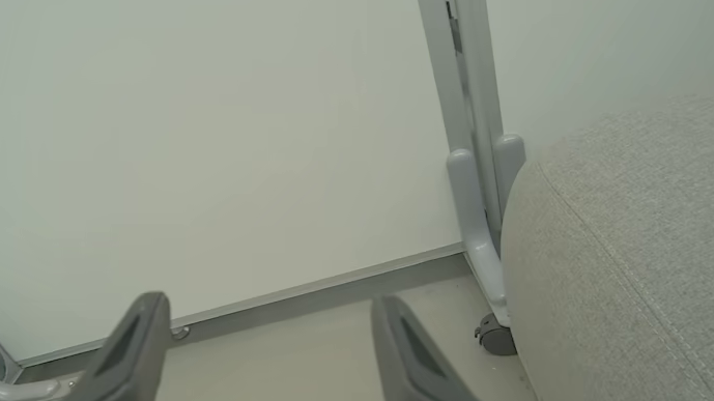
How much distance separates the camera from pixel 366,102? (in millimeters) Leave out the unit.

769

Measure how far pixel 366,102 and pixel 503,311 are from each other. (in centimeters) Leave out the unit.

34.9

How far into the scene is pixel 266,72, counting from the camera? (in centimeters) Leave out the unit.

73.6

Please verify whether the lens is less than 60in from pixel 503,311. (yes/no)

Yes.

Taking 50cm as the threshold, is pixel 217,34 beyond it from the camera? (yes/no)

Yes.

